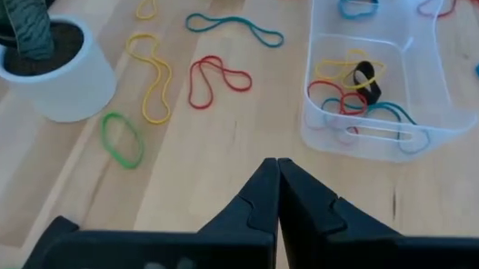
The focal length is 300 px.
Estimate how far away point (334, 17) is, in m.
0.415
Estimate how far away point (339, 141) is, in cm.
28.0
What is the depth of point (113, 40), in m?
0.399
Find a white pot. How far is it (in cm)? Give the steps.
Pixel: (69, 93)
Edges: (19, 95), (100, 49)
Size in pixels = sqrt((100 - 19)^2 + (95 - 49)^2) = 93 px
True size: about 9.0 cm
Depth = focal length * true size / size in pixels = 300 * 9.0 / 93 = 29.0 cm
